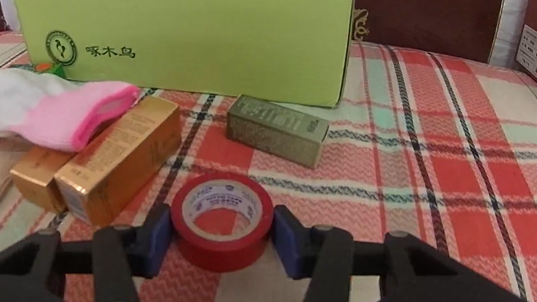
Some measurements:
- Toward which side of the frame must the brown box seen at 120,161 be moved to get to the small olive box seen at 270,127? Say left or right.
- Right.
- Getting the brown box seen at 120,161 to the red tape roll means moving it which way on screen, right or left?
- Right.
- Does the small olive box seen at 270,127 come in narrower than 6 centimeters? Yes or no?
- Yes.
- Is the red tape roll narrow enough to fit between gripper fingers that open to 1.5 centimeters? Yes or no?
- No.
- To be placed on the red tape roll, does the small olive box seen at 270,127 have to go down or up in the frame?
- Down.
